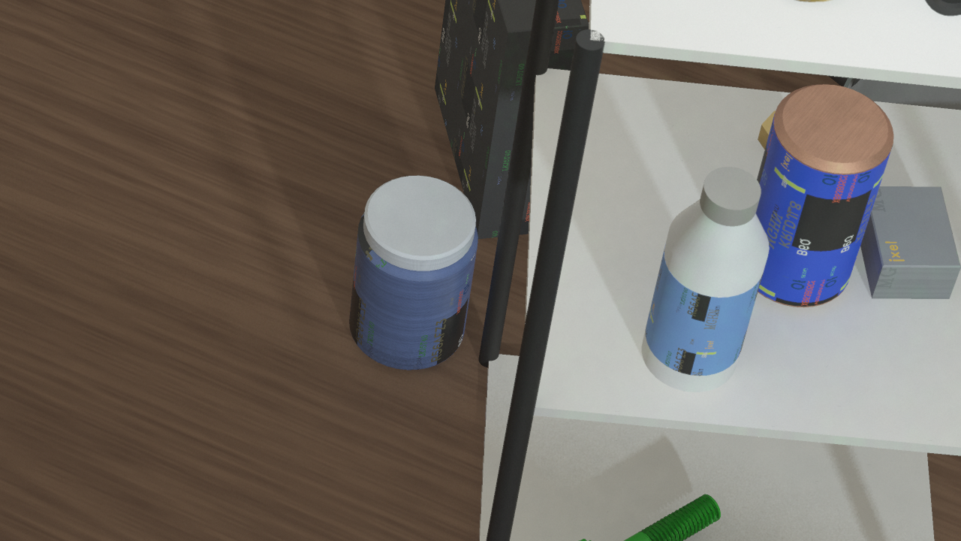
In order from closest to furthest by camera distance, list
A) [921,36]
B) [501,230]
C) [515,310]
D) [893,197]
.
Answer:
1. [921,36]
2. [893,197]
3. [501,230]
4. [515,310]

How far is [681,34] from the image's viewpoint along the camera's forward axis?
1230 mm

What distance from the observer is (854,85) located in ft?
6.290

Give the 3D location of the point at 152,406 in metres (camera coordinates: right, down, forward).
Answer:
(-0.221, 0.091, 1.772)

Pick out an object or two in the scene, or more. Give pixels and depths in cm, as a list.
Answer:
- can (819, 190): 142.1 cm
- bottle (707, 285): 138.5 cm

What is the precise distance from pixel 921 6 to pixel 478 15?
1.960ft

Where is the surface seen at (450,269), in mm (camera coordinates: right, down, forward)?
(-20, -1, 1738)

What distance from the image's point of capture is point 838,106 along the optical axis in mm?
1436

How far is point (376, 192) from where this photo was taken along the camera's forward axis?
1.752 metres

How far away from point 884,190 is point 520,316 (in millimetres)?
395

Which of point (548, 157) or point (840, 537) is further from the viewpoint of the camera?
point (840, 537)

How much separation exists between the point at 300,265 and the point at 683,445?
0.302 metres

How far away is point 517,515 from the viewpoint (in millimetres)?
1735

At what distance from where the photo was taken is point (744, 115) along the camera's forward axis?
1.595 meters

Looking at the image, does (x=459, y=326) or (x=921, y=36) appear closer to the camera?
(x=921, y=36)

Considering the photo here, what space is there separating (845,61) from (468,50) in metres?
0.657

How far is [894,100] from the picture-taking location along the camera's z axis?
6.474 ft

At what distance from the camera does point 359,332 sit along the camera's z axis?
5.912 feet
